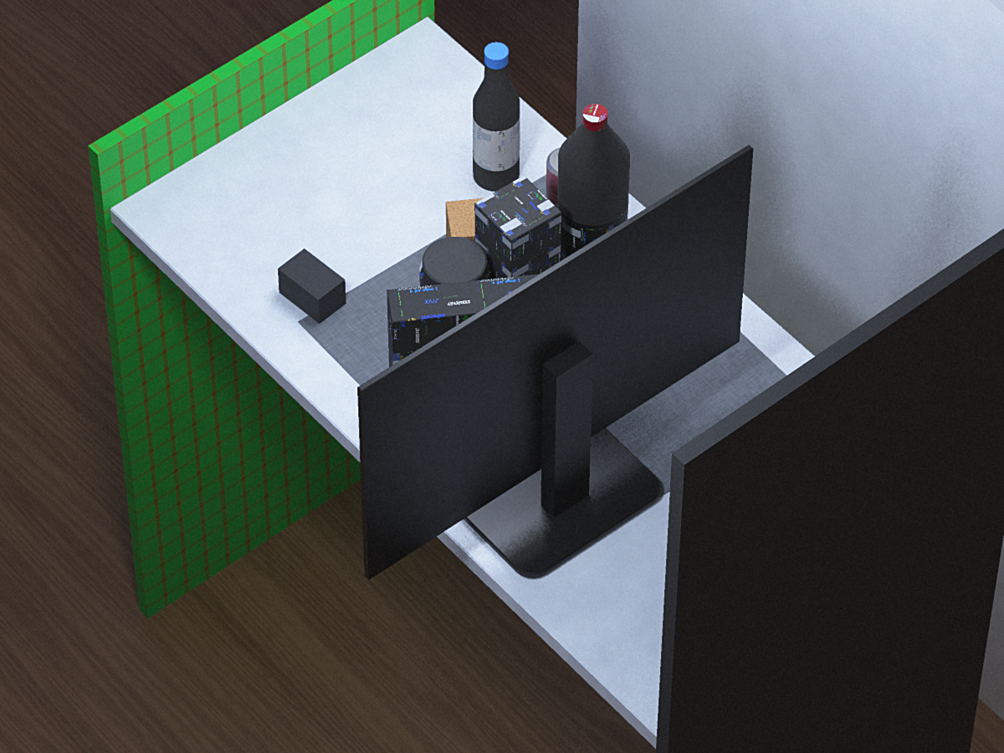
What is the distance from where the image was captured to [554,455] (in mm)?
5030

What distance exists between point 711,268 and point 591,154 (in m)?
0.22

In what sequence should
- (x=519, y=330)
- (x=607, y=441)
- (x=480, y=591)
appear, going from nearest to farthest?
(x=519, y=330)
(x=607, y=441)
(x=480, y=591)

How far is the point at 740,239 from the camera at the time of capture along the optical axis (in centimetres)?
504.8

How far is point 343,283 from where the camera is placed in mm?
5311

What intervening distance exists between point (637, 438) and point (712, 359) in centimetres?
15.8

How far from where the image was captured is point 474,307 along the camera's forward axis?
16.742 ft

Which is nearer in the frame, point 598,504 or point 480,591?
point 598,504

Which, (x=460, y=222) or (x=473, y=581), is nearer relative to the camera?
(x=460, y=222)

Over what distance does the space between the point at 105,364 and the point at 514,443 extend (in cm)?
155.8

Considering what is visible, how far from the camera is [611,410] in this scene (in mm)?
5105

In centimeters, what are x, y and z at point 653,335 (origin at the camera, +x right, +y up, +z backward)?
(17.9, 4.8, -505.6)

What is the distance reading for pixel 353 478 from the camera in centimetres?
628.2

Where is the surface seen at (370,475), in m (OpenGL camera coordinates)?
(-0.149, -0.112, -4.832)

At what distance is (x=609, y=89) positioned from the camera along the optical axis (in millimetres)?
5984

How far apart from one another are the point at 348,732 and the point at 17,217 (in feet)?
3.60

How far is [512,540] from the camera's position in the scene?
5.10 meters

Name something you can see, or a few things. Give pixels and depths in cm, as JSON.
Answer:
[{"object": "monitor", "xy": [555, 386], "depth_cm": 493.0}]
